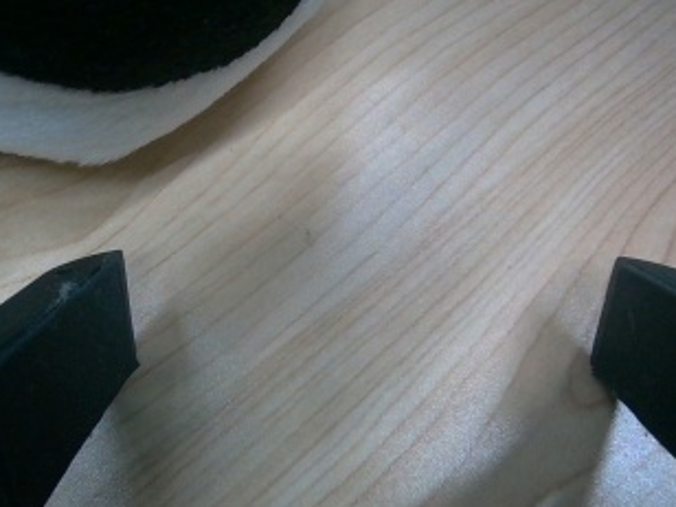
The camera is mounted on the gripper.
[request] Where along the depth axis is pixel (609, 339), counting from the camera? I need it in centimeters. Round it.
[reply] 8
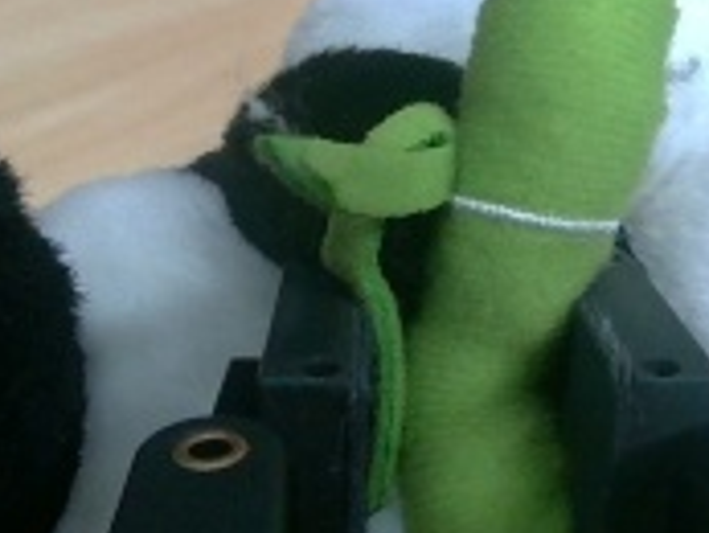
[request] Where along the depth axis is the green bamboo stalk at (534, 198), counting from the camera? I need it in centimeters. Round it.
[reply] 9
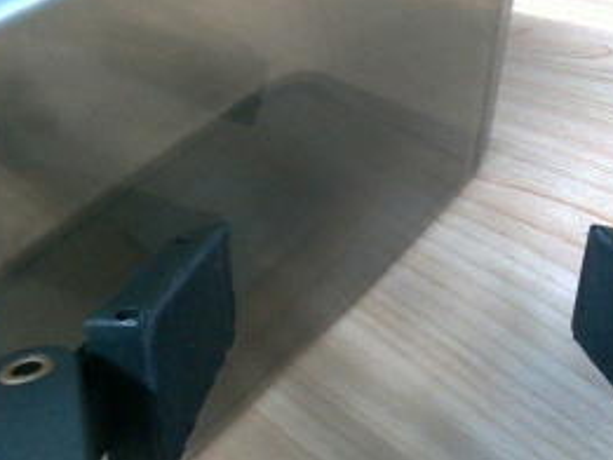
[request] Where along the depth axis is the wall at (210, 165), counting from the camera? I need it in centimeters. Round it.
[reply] 9
